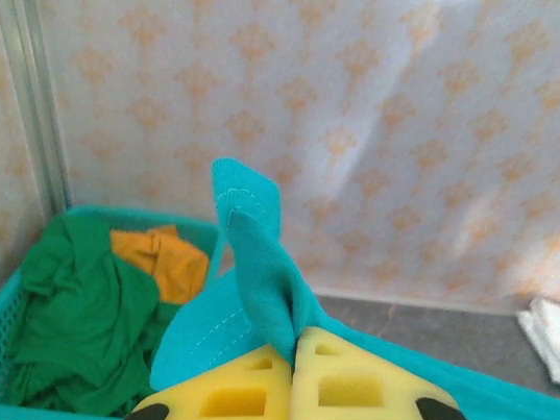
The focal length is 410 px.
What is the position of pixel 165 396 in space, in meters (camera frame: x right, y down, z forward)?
(-0.019, 0.030, 0.067)

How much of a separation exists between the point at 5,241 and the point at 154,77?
1.008 ft

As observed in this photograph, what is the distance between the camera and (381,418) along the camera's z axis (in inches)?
2.33

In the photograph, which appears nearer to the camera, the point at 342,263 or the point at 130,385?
the point at 130,385

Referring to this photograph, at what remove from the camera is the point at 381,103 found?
576 millimetres

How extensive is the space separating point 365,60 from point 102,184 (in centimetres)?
45.4

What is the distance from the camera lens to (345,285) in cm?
78.4

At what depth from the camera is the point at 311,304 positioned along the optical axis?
0.10 metres

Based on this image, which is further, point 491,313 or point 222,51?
point 491,313

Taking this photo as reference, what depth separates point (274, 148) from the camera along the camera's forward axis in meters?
0.62

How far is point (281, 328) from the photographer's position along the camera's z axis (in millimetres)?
89

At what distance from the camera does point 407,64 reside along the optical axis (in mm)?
543

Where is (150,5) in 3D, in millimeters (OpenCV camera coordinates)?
(-163, -258, 511)

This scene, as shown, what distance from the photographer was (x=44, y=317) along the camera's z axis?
519 mm

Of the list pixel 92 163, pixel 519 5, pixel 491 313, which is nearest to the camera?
pixel 519 5

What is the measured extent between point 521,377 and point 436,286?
0.20 meters

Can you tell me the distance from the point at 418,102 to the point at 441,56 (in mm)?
67
